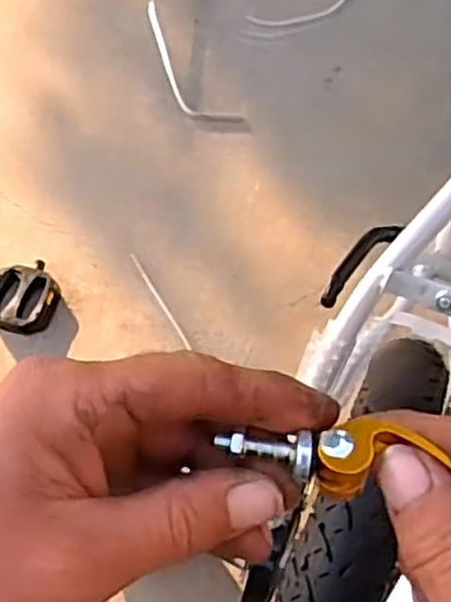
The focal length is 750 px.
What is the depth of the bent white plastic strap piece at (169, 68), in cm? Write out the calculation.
Opposite edges: (147, 3), (245, 128)
Real size ≈ 20.5 cm
Apparent size = √((245 − 147)² + (128 − 3)²) = 159 px
Depth = focal length × real size / apparent size = 750 × 20.5 / 159 = 96.7 cm
